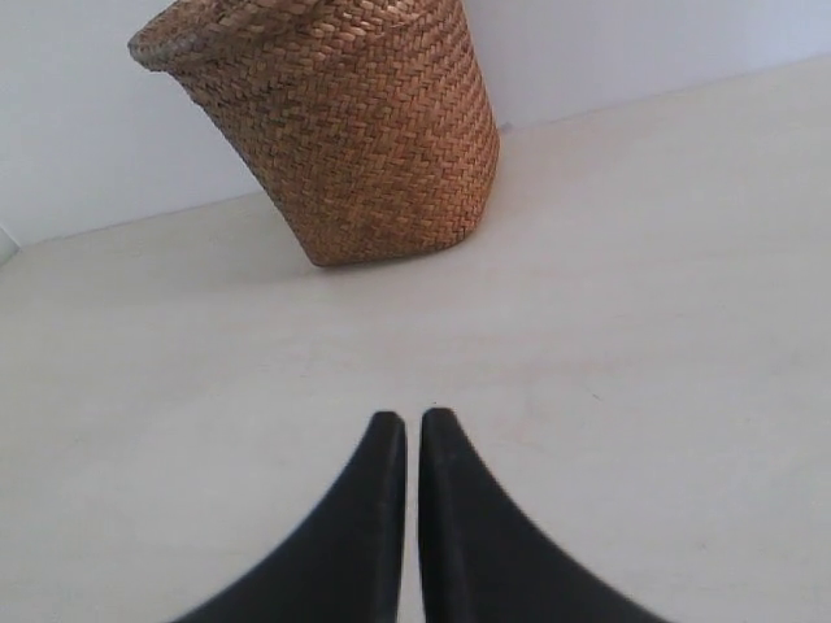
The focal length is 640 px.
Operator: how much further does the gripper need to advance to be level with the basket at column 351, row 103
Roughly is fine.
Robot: 0.35 meters
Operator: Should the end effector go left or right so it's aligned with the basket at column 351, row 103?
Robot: Left
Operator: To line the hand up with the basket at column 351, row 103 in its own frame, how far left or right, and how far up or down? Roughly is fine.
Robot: 0.04 meters left, then 0.04 meters up
